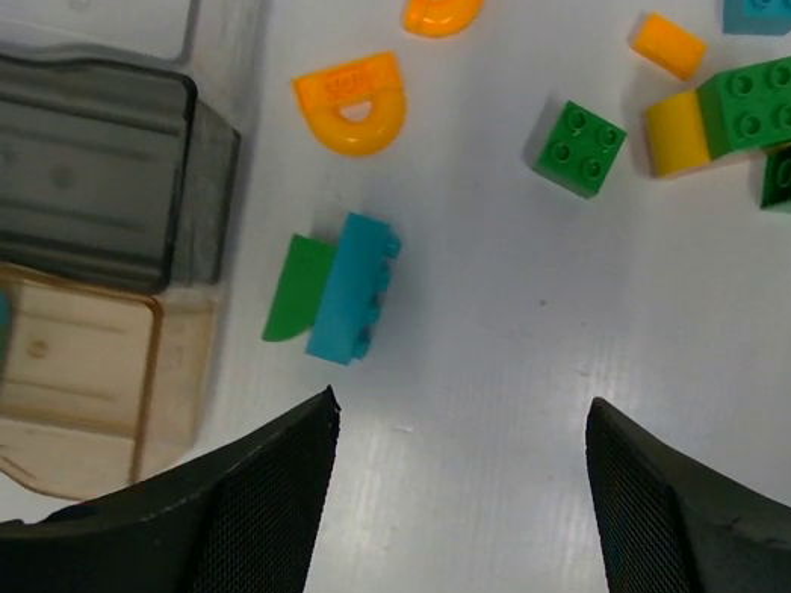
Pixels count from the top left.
Q1. Numbering the items starting from the image's right edge, which gets number 1, the teal brick seen at <351, 286> or the green four-stud brick seen at <578, 147>?
A1. The green four-stud brick.

Q2. If the column index for the green wedge seen at <298, 286> were accidentally copied from the orange quarter-curve seen at <446, 3>, would it be too large or too small, with columns numbered left to right?
A2. Too large.

Q3. Which side should I shove the smoky grey box seen at <99, 162> from, left or right, so it slides out of the frame across the more distant side edge?
A3. Left.

Q4. From the camera's view, which of the two is not the rightmost: the green wedge seen at <298, 286> or the orange quarter-curve seen at <446, 3>?
A4. The green wedge.

Q5. If grasping right here misses the teal brick seen at <351, 286>, should the retry be further to the right or left in the camera view?
A5. Left.

Q6. If a horizontal line swept up the image from its bottom edge, which would it touch first, the green four-stud brick seen at <578, 147> or the teal brick seen at <351, 286>?
A6. The teal brick.

